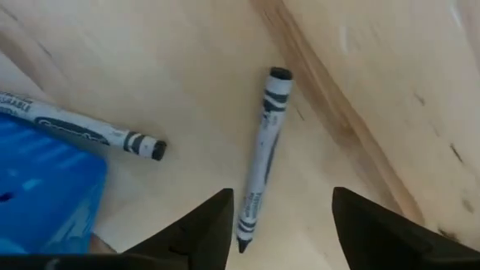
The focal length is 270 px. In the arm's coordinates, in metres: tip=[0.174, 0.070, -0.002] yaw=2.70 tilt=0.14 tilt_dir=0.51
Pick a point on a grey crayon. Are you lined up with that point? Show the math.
Grey crayon: pixel (278, 87)
Spot straight below the gripper: (287, 183)
Offset right in the image ≈ -0.006 m
Offset up in the image ≈ 0.043 m
Image right, in the arm's axes = (cos(yaw), sin(yaw)) = (cos(2.70), sin(2.70)) = (-0.904, 0.427)
Image up, in the arm's axes = (-sin(yaw), cos(yaw)) = (-0.427, -0.904)
Move = offset right × image right + offset up × image up = -0.006 × (-0.904, 0.427) + 0.043 × (-0.427, -0.904) = (-0.013, -0.041) m
Goal = tip + move = (0.174, 0.070) + (-0.013, -0.041) = (0.161, 0.029) m
Distance to move = √((-0.013)² + (-0.041)²) = 0.043 m
Lined up (within 0.02 m)? 0.043 ≥ 0.02, so no
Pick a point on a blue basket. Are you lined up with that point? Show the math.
Blue basket: pixel (51, 174)
Spot straight below the gripper: (287, 183)
Offset right in the image ≈ -0.086 m
Offset up in the image ≈ 0.014 m
Image right, in the arm's axes = (cos(yaw), sin(yaw)) = (cos(2.70), sin(2.70)) = (-0.904, 0.427)
Image up, in the arm's axes = (-sin(yaw), cos(yaw)) = (-0.427, -0.904)
Move = offset right × image right + offset up × image up = -0.086 × (-0.904, 0.427) + 0.014 × (-0.427, -0.904) = (0.072, -0.049) m
Goal = tip + move = (0.174, 0.070) + (0.072, -0.049) = (0.246, 0.021) m
Distance to move = √(0.072² + (-0.049)²) = 0.087 m
Lined up (within 0.02 m)? 0.087 ≥ 0.02, so no
